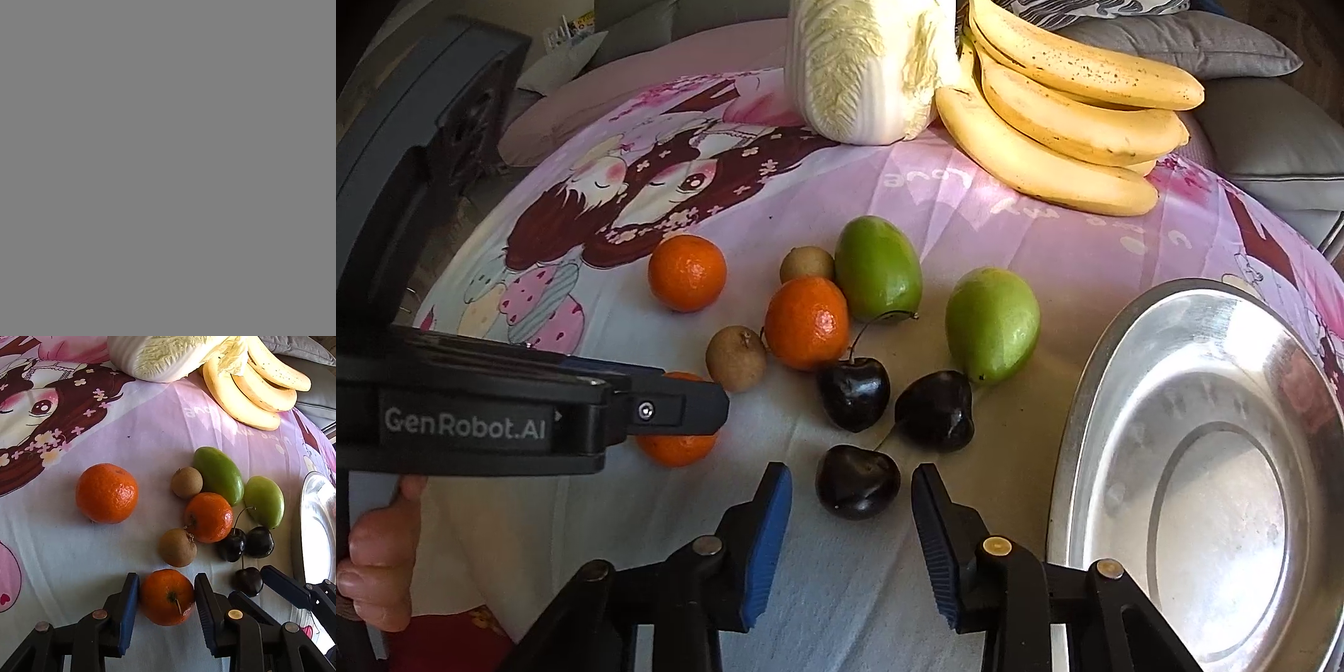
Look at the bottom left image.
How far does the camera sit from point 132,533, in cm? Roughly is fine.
13 cm
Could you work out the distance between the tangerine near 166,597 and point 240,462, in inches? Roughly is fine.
6 in
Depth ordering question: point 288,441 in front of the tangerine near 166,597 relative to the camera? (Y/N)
N
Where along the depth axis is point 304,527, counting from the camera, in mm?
215 mm
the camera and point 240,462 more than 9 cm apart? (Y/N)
Y
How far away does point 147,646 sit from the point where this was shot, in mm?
104 mm
